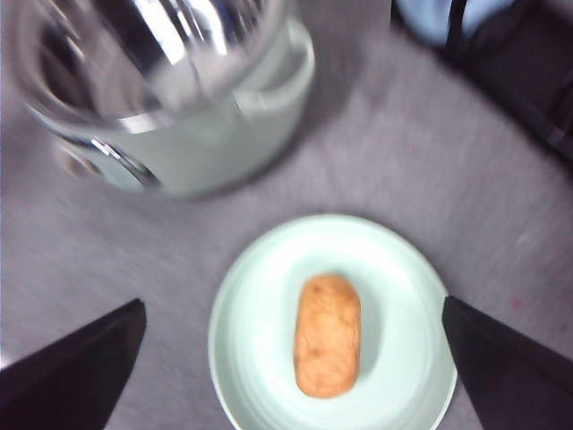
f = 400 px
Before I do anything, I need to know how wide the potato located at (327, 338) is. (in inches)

1.9 inches

